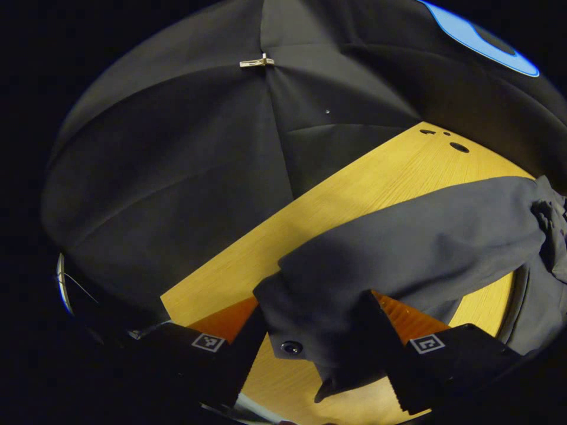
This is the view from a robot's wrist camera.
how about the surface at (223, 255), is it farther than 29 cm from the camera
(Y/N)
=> N
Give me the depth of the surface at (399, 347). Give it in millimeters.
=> 57 mm
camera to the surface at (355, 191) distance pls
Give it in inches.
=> 9.1 in
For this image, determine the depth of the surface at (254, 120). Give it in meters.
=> 0.446 m
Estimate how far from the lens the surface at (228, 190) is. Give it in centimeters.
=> 52.9 cm
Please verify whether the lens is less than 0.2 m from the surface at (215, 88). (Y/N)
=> N
